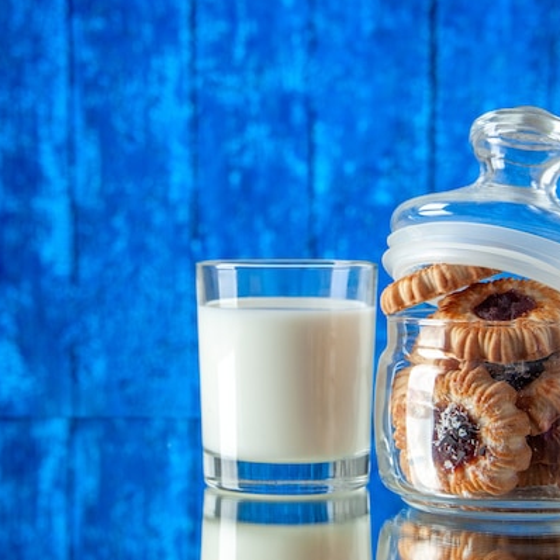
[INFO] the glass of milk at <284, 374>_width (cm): 6.9
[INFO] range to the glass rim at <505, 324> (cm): 60.9
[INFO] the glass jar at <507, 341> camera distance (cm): 60.5
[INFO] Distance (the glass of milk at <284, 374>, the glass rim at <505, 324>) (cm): 10.3
